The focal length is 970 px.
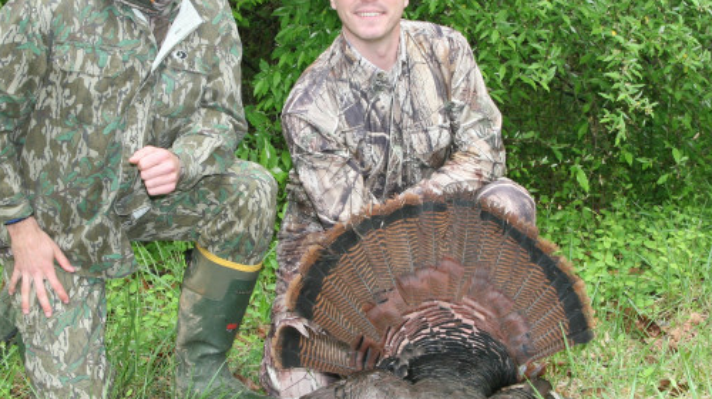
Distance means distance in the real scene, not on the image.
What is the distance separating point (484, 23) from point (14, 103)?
7.77 ft

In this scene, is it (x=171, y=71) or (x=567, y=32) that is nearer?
(x=171, y=71)

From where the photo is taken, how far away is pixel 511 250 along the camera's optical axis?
10.4 ft

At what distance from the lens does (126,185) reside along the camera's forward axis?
350 cm

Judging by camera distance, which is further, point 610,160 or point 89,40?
point 610,160

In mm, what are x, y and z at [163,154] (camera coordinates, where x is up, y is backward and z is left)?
(152, -3240, 653)

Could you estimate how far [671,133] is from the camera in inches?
236

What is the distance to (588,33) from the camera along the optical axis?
17.1ft

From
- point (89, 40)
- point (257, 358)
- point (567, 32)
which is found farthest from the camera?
point (567, 32)

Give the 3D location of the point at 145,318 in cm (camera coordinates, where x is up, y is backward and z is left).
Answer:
(-53, -429, 94)

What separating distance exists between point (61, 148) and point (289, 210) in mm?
994

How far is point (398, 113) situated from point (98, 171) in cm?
120

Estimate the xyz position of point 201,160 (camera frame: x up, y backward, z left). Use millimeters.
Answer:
(142, -3480, 560)

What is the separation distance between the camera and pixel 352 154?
382cm

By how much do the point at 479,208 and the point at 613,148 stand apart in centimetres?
348

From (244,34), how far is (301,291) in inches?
137

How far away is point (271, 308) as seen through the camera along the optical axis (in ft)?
13.7

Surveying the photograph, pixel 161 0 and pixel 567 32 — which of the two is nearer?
pixel 161 0

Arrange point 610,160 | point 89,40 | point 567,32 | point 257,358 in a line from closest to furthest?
point 89,40
point 257,358
point 567,32
point 610,160

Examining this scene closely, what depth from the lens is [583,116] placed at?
19.8 feet

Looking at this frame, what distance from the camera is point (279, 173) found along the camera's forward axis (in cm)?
492

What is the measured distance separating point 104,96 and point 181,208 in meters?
0.53

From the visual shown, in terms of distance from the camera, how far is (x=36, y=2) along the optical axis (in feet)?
10.6
